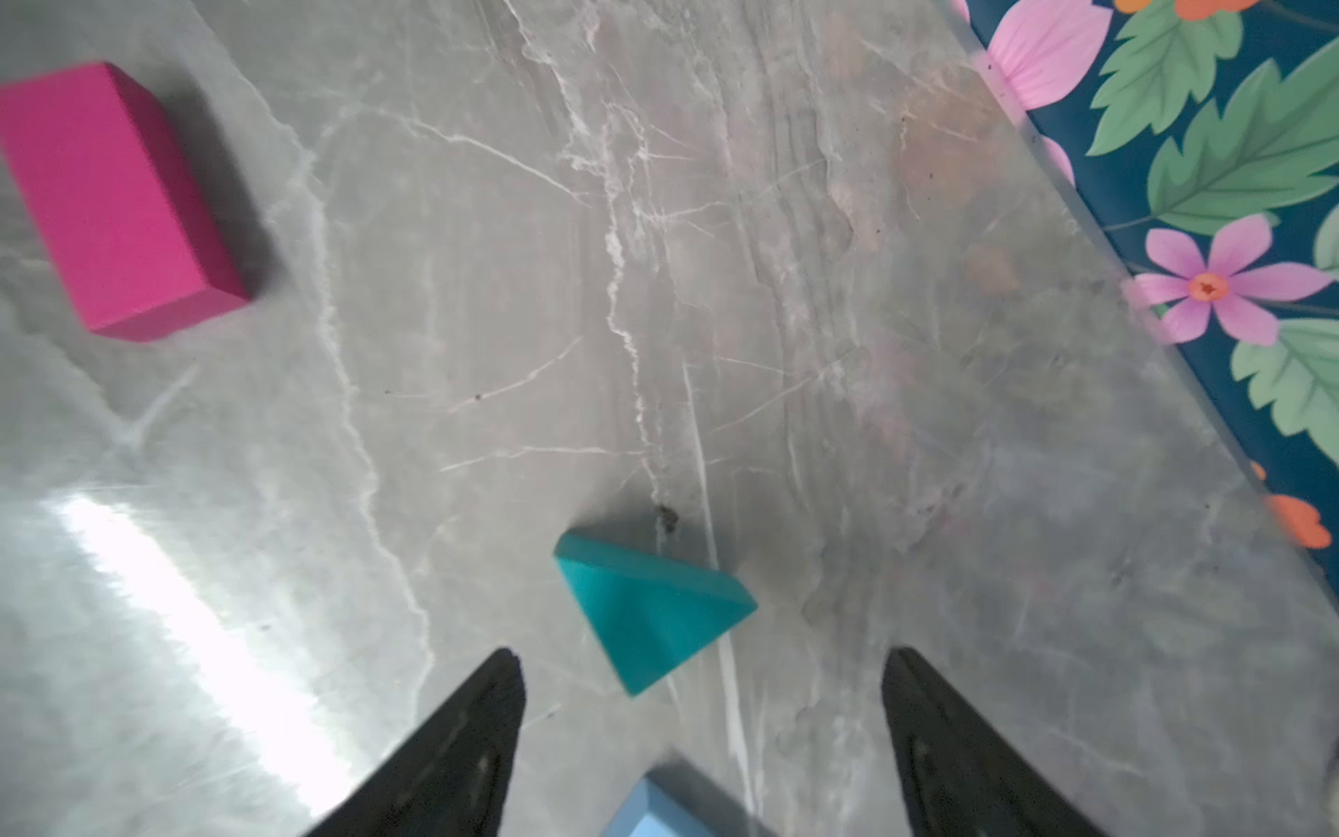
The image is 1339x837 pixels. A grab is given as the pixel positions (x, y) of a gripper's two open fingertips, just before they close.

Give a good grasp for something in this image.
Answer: [[617, 703], [660, 518]]

